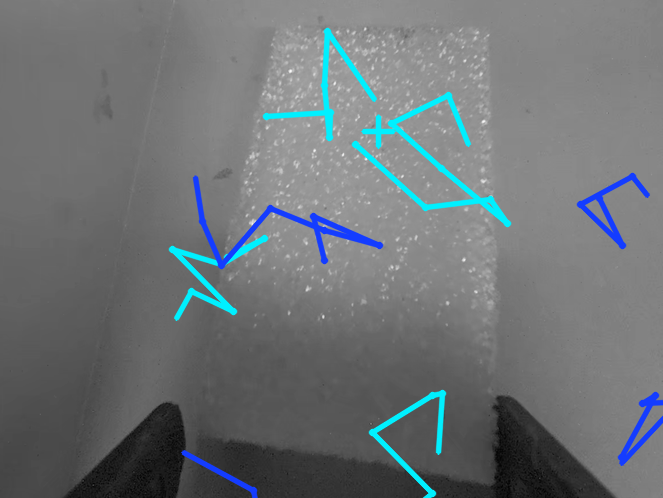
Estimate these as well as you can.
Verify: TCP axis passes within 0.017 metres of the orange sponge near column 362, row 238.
No
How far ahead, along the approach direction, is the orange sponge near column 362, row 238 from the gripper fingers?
0.027 metres
